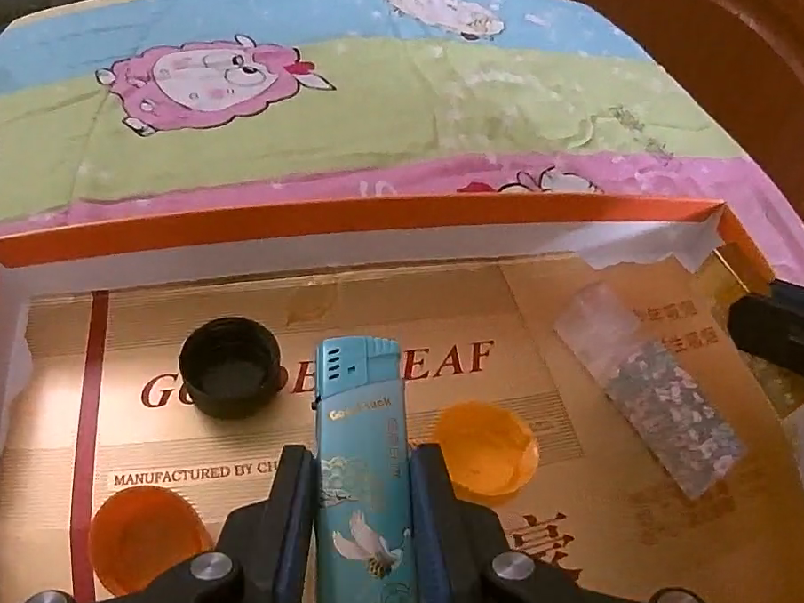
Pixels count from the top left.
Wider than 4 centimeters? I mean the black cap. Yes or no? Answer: No
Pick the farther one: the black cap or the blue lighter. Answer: Probably the black cap.
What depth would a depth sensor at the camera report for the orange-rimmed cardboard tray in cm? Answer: The camera is 15 centimeters from the orange-rimmed cardboard tray.
